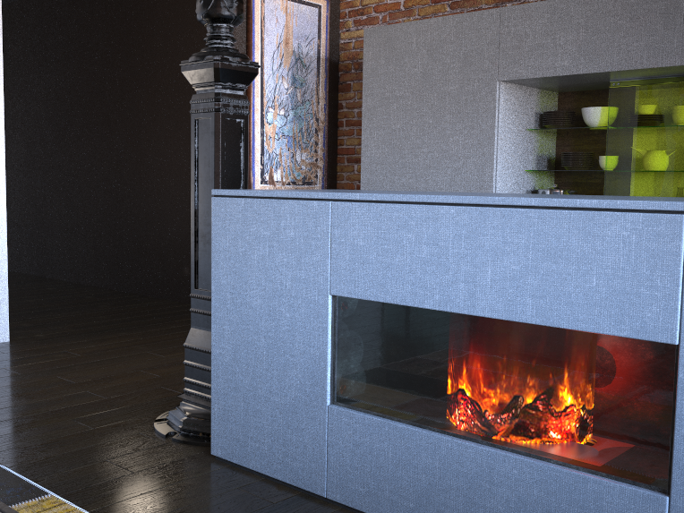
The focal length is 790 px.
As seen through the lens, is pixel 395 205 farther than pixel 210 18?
No

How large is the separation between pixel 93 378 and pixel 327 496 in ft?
5.40

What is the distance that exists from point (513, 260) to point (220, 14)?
4.64 feet

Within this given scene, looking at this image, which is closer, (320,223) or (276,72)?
(320,223)

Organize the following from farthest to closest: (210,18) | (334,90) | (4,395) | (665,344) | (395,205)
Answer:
(334,90) > (4,395) > (210,18) > (395,205) > (665,344)

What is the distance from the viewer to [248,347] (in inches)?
91.4

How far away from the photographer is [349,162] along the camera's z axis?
5.94 meters

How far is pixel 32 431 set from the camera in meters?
2.68

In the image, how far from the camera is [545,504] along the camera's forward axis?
173 cm

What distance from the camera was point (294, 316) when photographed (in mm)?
2187

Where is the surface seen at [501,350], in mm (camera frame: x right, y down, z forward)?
(357, 210, 1795)

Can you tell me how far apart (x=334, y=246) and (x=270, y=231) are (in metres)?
0.24

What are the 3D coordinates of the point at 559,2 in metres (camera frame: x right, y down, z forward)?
(1.09, -1.28, 4.06)

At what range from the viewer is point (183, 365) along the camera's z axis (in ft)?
12.1

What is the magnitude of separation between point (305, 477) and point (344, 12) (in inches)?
174

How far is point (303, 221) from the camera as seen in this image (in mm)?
2143

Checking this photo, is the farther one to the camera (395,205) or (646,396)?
(395,205)

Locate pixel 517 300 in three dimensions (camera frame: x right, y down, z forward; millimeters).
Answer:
(380, 95, 1739)

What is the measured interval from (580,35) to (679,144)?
740 millimetres

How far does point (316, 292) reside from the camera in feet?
6.98

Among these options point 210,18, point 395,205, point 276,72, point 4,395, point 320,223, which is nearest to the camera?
point 395,205

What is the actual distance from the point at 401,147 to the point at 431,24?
72 cm

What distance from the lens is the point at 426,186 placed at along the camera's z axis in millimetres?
4652
